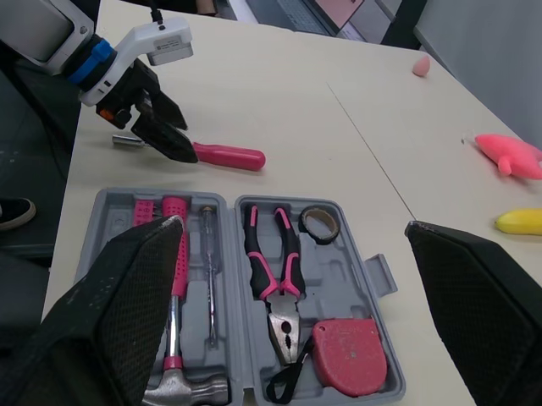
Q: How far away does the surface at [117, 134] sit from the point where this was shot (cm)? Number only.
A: 38.5
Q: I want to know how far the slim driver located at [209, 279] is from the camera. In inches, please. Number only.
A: 10.9
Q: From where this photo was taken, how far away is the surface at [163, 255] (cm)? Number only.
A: 8.5
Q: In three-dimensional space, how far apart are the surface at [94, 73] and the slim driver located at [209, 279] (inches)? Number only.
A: 8.3
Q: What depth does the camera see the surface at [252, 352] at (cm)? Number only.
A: 24.4
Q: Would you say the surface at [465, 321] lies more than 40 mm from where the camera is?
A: Yep
